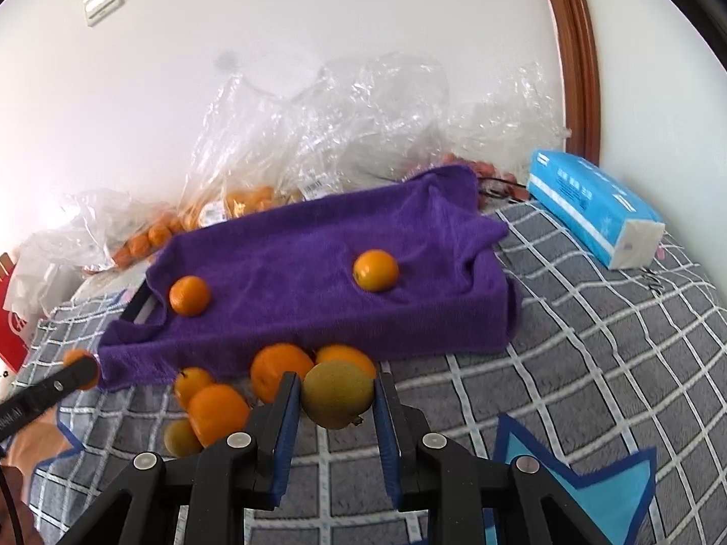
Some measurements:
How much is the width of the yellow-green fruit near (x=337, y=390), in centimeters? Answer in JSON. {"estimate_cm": 2.5}
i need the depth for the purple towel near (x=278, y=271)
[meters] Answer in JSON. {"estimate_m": 0.303}
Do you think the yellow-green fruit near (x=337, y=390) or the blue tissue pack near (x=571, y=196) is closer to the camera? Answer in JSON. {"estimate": "yellow-green fruit"}
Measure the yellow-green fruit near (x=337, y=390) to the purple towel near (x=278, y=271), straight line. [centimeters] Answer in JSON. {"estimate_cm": 21.7}
